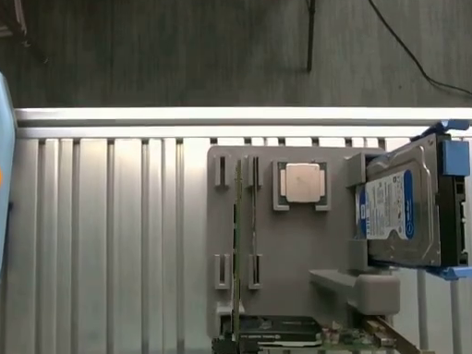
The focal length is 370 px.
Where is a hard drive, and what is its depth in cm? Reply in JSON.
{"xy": [410, 216], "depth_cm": 30.1}
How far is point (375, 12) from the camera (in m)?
1.35
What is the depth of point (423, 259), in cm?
28.5
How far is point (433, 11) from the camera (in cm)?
135.9
